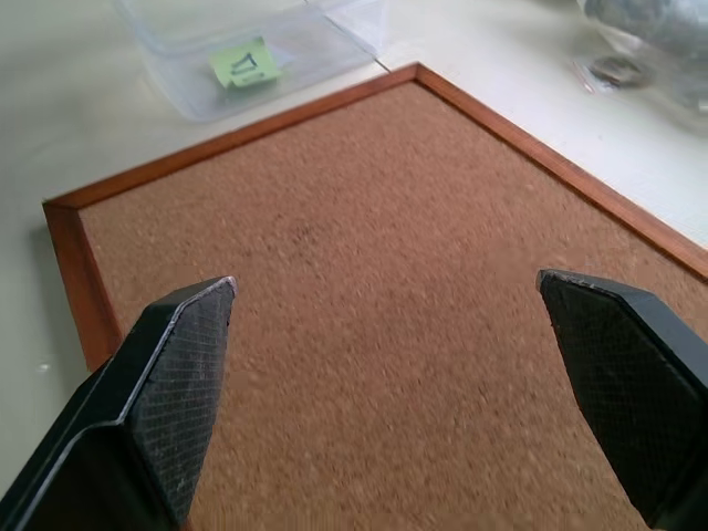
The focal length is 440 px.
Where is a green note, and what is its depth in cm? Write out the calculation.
Location: (245, 65)
Opposite edges: (217, 74), (271, 56)
Span in pixels = √((271 − 217)² + (74 − 56)²) = 57 px
True span ≈ 4.4 cm
Distance from the camera = focal length × true span ÷ span in pixels = 440 × 4.4 ÷ 57 = 34.0 cm
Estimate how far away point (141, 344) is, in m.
0.066
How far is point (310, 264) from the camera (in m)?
0.227
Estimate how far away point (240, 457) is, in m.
0.168
